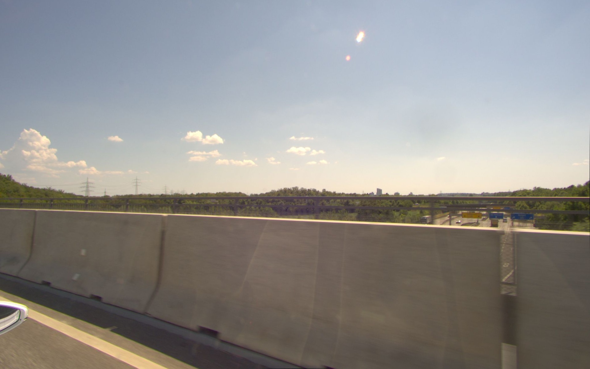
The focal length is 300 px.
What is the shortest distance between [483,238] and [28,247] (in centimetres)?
769

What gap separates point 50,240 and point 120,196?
4306mm

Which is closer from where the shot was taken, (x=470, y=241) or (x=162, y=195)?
(x=470, y=241)

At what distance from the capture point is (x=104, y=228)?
435 cm

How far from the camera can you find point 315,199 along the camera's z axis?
591 cm

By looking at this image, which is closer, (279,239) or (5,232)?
(5,232)

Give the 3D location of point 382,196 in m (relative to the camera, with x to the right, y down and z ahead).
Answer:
(1.53, 0.10, 5.29)

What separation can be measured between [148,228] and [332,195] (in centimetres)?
322

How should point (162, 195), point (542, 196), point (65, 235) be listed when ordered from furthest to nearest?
point (162, 195) > point (65, 235) > point (542, 196)

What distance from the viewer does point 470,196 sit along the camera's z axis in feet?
15.1

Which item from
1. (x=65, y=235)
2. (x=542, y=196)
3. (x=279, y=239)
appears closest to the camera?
(x=542, y=196)

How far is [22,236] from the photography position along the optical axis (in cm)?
559

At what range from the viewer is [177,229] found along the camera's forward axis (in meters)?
3.59

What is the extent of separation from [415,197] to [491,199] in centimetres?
105

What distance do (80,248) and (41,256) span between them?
119 centimetres

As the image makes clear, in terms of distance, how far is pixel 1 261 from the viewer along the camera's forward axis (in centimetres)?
569

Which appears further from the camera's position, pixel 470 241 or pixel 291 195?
pixel 291 195

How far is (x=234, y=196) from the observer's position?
7.02m

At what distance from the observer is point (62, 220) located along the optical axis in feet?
16.3

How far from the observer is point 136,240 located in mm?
3943

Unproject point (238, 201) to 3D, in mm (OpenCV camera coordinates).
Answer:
(-1327, 257, 7052)

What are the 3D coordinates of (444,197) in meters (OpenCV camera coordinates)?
(2.37, 0.11, 4.79)

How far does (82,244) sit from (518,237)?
252 inches
